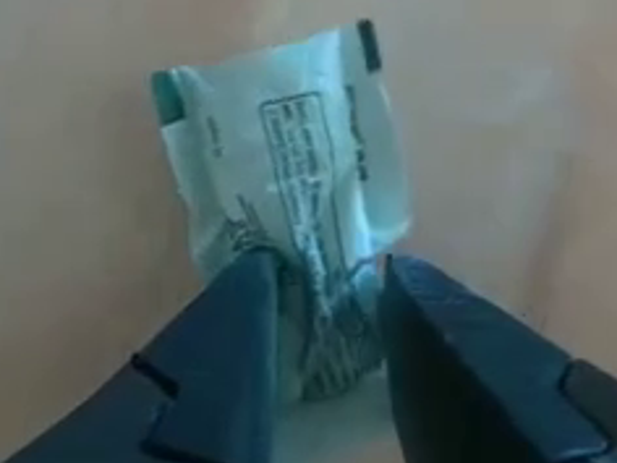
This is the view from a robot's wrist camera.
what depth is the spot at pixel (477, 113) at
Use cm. About 11.2 cm
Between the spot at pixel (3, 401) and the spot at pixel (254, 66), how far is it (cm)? About 5.3 cm
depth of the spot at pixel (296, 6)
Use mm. About 112 mm
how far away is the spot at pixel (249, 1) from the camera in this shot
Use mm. About 112 mm
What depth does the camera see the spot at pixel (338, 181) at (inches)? About 3.8 in
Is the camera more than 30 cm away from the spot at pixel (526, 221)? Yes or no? No
